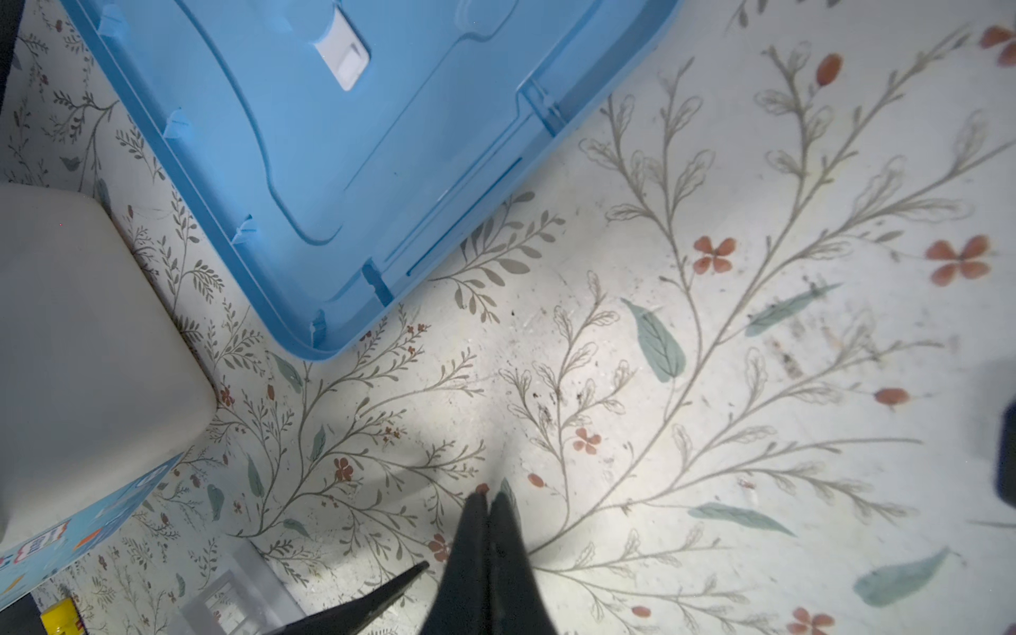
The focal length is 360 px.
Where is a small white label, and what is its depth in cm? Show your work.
Position in the image: (344, 54)
Endpoints: (325, 61), (358, 38)
Span in pixels = sqrt((358 - 325)^2 + (61 - 38)^2) = 40 px
True span: about 1.9 cm
Distance = focal length * true span / span in pixels = 360 * 1.9 / 40 = 17.1 cm
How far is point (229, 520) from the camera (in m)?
0.280
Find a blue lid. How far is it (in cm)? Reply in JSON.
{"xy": [344, 128], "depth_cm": 16.8}
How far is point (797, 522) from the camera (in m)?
0.132
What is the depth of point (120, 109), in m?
0.238
